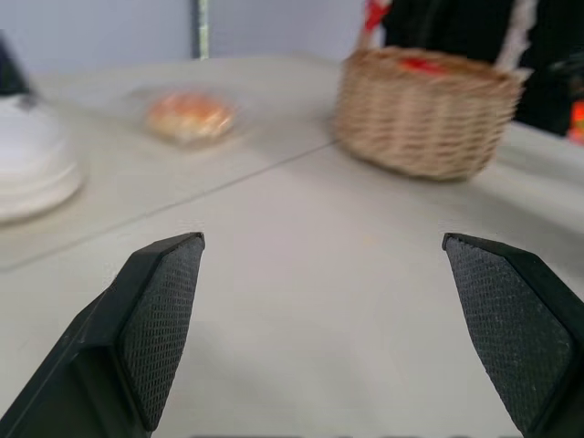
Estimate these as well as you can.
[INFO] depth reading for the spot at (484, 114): 0.346 m
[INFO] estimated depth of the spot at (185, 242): 0.090 m
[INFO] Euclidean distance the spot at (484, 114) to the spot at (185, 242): 0.351 m
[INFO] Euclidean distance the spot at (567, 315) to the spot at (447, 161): 0.335 m
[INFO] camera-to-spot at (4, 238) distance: 0.244 m
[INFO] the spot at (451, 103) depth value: 0.338 m
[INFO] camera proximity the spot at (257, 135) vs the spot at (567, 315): the spot at (567, 315)
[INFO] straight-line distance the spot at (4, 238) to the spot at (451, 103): 0.381 m
